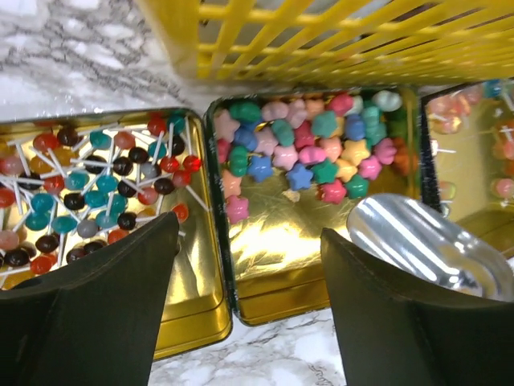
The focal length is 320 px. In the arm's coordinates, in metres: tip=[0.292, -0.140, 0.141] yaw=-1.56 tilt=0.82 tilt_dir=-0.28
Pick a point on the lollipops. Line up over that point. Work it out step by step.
Lollipops: pixel (88, 189)
Going straight down, the gripper lands at: (219, 213)
Error right in the image ≈ -0.092 m
Error up in the image ≈ 0.017 m
Image right, in the arm's axes = (cos(yaw), sin(yaw)) = (cos(-1.56), sin(-1.56)) = (0.011, -1.000)
Image up, in the arm's axes = (-sin(yaw), cos(yaw)) = (1.000, 0.011)
Move = error right · image right + error up · image up = -0.092 · (0.011, -1.000) + 0.017 · (1.000, 0.011) = (0.016, 0.092) m
New position = tip + move = (0.292, -0.140) + (0.016, 0.092) = (0.308, -0.048) m
Length of the move = √(0.016² + 0.092²) = 0.093 m
Lined up already (within 0.02 m)? 0.093 ≥ 0.02, so no
